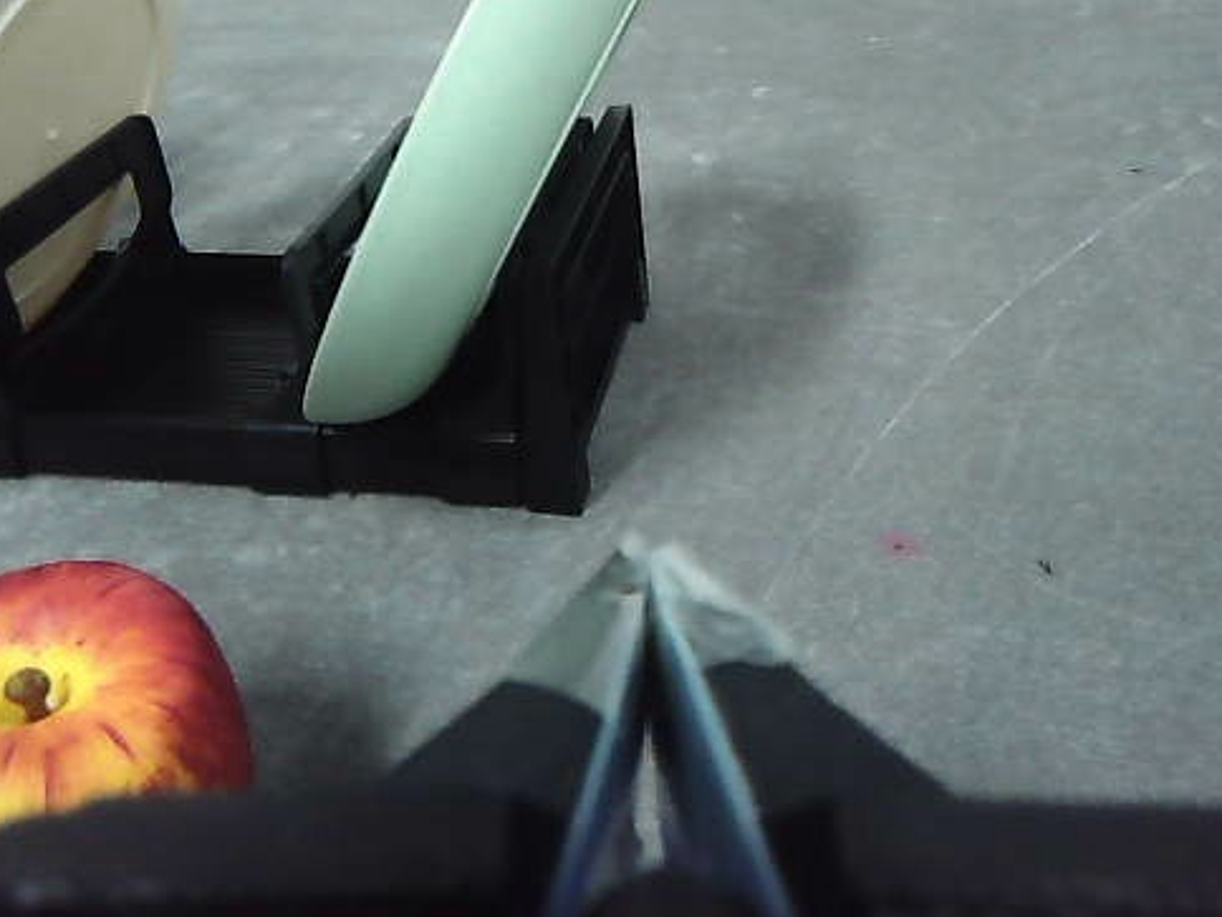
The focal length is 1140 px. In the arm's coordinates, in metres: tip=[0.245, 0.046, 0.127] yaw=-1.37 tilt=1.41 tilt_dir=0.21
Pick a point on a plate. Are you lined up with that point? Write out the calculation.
Plate: pixel (539, 31)
Spot straight below the gripper: below the picture
Offset right in the picture: about -0.024 m
Offset up in the picture: about 0.139 m
Picture right, in the arm's axes = (cos(yaw), sin(yaw)) = (cos(-1.37), sin(-1.37)) = (0.199, -0.980)
Picture up, in the arm's axes = (-sin(yaw), cos(yaw)) = (0.980, 0.199)
Move = offset right * picture right + offset up * picture up = -0.024 * (0.199, -0.980) + 0.139 * (0.980, 0.199) = (0.131, 0.051) m
Target = tip + move = (0.245, 0.046) + (0.131, 0.051) = (0.376, 0.097) m
Distance to move = sqrt(0.131^2 + 0.051^2) = 0.141 m
Lined up (within 0.02 m)? 0.141 >= 0.02, so no
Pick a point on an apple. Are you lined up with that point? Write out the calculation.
Apple: pixel (61, 685)
Spot straight below the gripper: below the picture
Offset right in the picture: about -0.109 m
Offset up in the picture: about 0.047 m
Picture right, in the arm's axes = (cos(yaw), sin(yaw)) = (cos(-1.37), sin(-1.37)) = (0.199, -0.980)
Picture up, in the arm's axes = (-sin(yaw), cos(yaw)) = (0.980, 0.199)
Move = offset right * picture right + offset up * picture up = -0.109 * (0.199, -0.980) + 0.047 * (0.980, 0.199) = (0.024, 0.116) m
Target = tip + move = (0.245, 0.046) + (0.024, 0.116) = (0.269, 0.162) m
Distance to move = sqrt(0.024^2 + 0.116^2) = 0.118 m
Lined up (within 0.02 m)? 0.118 >= 0.02, so no
